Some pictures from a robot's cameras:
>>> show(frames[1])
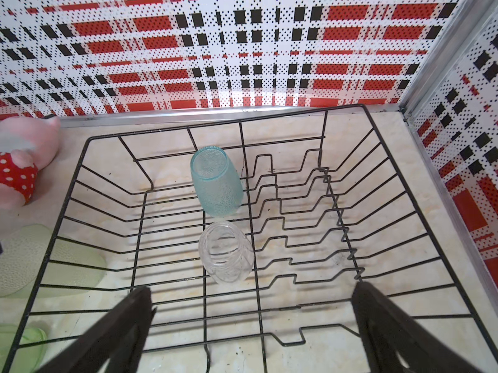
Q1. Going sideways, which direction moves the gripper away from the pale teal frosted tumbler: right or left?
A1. Right

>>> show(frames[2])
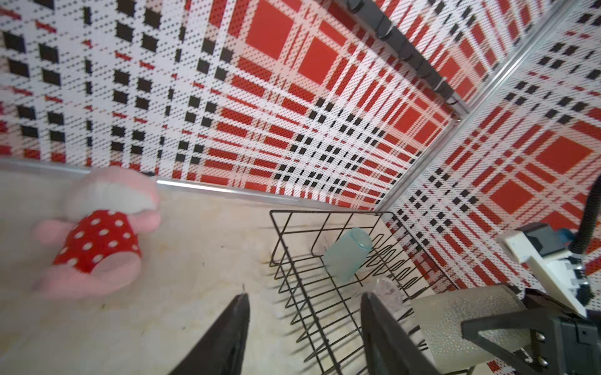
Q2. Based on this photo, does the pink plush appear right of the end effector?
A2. No

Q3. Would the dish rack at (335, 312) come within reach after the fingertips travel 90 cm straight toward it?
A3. Yes

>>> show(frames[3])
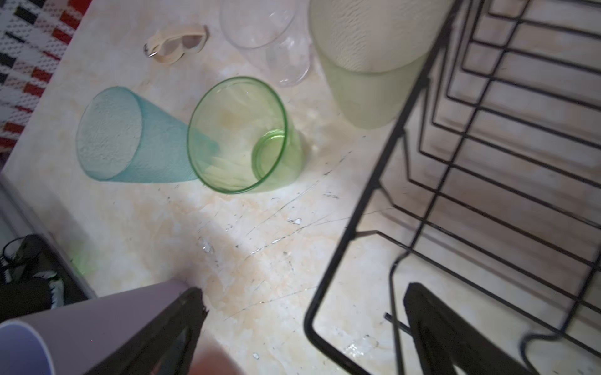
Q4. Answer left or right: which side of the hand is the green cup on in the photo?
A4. Left

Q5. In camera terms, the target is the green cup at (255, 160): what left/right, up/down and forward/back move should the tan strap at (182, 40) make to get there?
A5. Right by 10.4 cm, down by 15.3 cm and back by 2.9 cm

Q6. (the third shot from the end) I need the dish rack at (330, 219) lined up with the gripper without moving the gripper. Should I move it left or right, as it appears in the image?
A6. Left

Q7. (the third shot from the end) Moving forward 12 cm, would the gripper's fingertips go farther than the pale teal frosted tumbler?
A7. No

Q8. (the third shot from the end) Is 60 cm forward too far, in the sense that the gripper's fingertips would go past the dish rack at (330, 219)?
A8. Yes

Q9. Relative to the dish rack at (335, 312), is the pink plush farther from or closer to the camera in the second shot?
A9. Closer

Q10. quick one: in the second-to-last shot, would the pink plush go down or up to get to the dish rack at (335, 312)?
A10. Down

